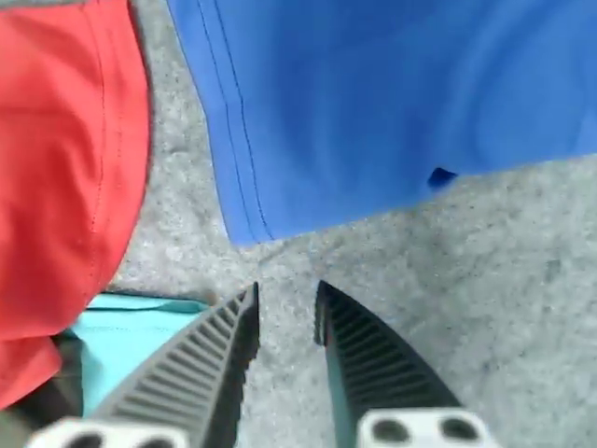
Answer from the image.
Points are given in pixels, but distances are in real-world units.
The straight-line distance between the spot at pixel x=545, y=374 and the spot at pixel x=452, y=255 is 0.09 m.
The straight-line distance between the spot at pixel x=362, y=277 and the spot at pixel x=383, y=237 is 0.02 m.
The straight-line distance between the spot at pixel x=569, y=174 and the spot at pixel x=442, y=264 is 0.07 m.
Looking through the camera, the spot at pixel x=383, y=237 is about 0.20 m away.
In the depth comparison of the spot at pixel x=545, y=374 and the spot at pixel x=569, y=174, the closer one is the spot at pixel x=569, y=174.
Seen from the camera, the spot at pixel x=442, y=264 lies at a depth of 0.21 m.
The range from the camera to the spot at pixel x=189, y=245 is 0.20 m.
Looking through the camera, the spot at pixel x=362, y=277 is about 0.21 m away.
